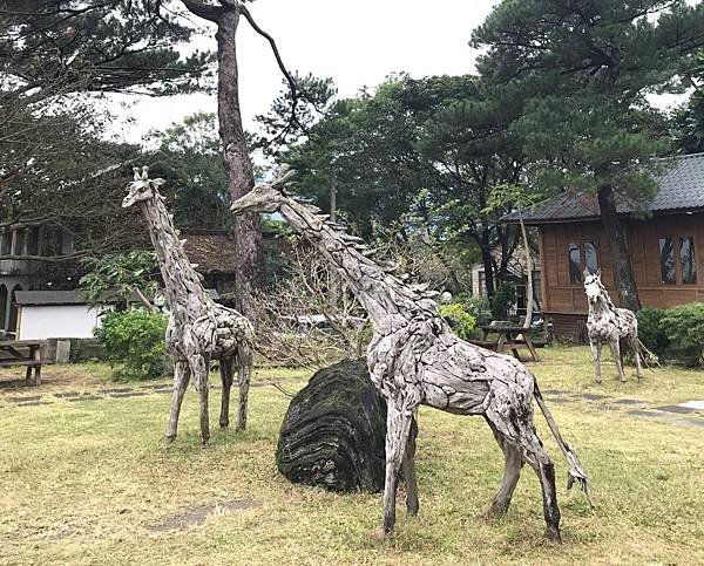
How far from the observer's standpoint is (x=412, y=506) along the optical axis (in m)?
3.96

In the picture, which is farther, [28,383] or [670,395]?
[28,383]

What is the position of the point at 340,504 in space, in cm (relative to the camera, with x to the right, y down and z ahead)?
(-8, 168, 426)

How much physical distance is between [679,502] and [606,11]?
1411 cm

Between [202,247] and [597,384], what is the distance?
1569 centimetres

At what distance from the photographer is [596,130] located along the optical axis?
1346 centimetres

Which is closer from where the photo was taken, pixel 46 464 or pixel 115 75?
pixel 46 464

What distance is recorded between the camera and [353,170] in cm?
2292

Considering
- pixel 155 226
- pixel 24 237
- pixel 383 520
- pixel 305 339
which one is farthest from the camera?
pixel 24 237

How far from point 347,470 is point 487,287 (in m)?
18.6

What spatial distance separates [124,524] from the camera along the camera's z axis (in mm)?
3967

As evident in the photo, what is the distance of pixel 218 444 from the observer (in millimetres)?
6031

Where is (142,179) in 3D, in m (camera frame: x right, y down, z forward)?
(-2.26, -1.11, 6.06)

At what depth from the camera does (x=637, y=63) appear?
14141 mm

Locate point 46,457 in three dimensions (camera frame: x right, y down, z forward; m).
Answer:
(-3.10, 1.78, 5.71)

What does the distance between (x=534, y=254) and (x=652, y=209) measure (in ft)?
35.2

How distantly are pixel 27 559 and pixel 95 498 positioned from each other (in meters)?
1.11

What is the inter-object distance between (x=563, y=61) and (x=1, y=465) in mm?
15974

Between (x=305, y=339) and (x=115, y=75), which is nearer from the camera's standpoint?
(x=305, y=339)

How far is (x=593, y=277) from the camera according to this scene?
33.5ft

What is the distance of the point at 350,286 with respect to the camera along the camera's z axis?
13.6 ft

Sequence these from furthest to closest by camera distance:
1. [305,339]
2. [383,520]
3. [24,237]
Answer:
1. [24,237]
2. [305,339]
3. [383,520]

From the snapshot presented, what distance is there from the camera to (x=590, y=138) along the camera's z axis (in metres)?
13.5
